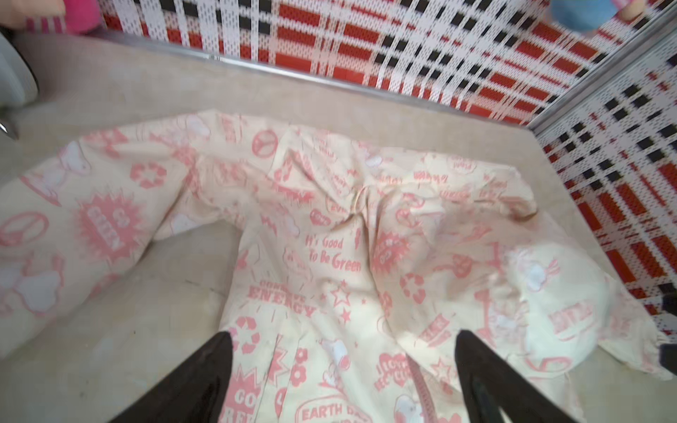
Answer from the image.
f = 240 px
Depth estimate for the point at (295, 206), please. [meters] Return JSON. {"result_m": 0.312}
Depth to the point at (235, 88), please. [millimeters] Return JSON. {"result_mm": 371}
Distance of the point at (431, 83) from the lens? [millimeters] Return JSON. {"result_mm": 552}
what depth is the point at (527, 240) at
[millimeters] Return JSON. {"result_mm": 224}
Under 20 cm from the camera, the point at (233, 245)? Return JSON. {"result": false}
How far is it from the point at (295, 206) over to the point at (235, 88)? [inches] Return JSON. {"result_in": 8.3}
